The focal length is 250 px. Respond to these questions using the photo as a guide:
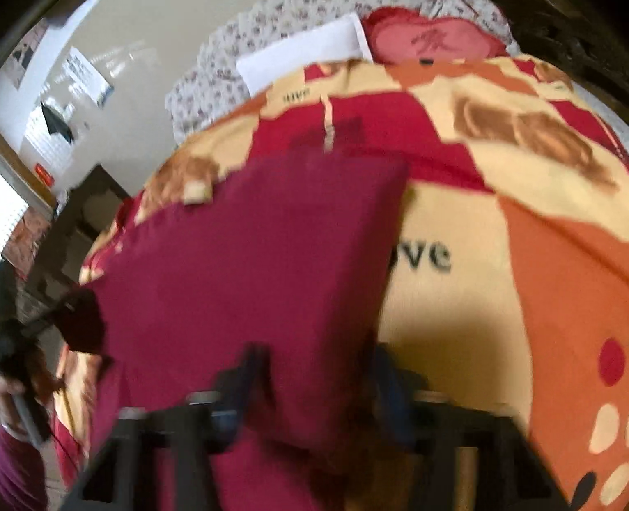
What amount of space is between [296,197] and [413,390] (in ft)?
0.42

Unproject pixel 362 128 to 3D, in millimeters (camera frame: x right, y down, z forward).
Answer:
(59, -160, 287)

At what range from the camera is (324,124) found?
12.85 inches

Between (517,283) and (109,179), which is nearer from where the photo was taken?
(517,283)

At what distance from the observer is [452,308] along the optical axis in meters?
0.12

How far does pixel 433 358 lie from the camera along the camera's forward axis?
0.11 meters

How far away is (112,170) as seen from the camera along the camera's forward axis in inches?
52.04

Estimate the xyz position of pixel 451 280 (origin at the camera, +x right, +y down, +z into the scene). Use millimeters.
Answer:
(77, 12, 128)

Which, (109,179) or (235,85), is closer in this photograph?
(235,85)

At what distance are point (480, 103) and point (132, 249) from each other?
18.68 inches

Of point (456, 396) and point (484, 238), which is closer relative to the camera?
point (456, 396)

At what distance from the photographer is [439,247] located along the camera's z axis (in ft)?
0.45

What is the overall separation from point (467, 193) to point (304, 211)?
0.11 metres

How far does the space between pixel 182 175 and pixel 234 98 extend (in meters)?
0.53

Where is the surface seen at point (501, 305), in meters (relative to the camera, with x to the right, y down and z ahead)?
(0.111, 0.026, 0.117)

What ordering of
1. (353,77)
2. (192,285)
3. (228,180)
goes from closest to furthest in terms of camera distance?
1. (192,285)
2. (228,180)
3. (353,77)

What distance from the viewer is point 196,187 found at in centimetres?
22.3

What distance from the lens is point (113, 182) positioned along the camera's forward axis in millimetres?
1391

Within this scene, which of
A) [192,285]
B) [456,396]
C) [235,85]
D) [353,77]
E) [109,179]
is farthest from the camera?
[109,179]

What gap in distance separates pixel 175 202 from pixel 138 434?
0.27 metres

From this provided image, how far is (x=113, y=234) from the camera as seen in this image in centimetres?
48.8

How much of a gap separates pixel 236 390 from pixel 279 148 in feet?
1.11

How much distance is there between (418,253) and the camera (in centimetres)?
13.9
